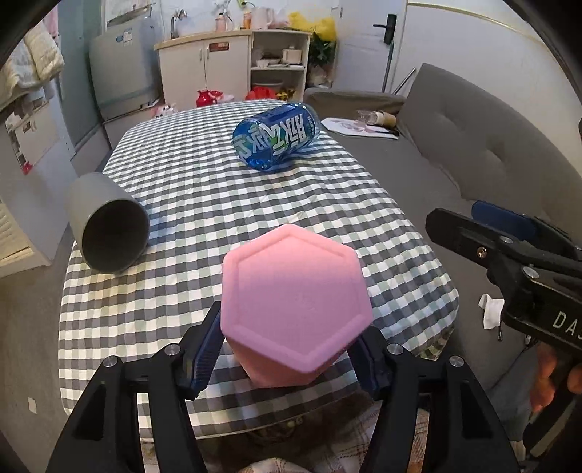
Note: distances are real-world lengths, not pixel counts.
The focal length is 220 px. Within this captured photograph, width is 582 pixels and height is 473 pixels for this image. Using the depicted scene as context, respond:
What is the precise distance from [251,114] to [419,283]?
42.7 cm

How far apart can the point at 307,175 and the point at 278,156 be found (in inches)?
1.70

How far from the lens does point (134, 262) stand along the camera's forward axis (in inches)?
7.00

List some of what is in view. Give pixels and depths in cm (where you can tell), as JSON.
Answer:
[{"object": "grey cup", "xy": [107, 224], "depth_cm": 18.5}, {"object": "large blue water bottle", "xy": [278, 136]}, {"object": "pink hexagonal cup", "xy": [295, 306], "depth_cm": 6.7}, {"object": "checked table", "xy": [226, 204], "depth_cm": 22.8}]

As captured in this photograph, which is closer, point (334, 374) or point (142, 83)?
point (334, 374)

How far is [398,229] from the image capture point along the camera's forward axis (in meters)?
0.214

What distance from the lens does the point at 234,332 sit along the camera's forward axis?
2.47 inches

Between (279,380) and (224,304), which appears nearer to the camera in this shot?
(224,304)

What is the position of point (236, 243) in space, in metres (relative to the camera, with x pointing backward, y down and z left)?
(-0.198, -0.005, 0.042)

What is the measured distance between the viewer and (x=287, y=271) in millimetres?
73

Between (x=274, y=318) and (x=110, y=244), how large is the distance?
0.671ft

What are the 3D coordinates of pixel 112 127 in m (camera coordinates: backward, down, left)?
(-1.248, -1.017, 1.427)

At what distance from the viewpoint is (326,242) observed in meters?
0.079

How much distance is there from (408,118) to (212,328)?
1.221 meters

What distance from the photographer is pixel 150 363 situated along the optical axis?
0.212 ft

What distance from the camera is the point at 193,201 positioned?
22.9 centimetres

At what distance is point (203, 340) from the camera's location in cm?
8.2

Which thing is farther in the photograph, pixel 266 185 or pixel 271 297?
pixel 266 185
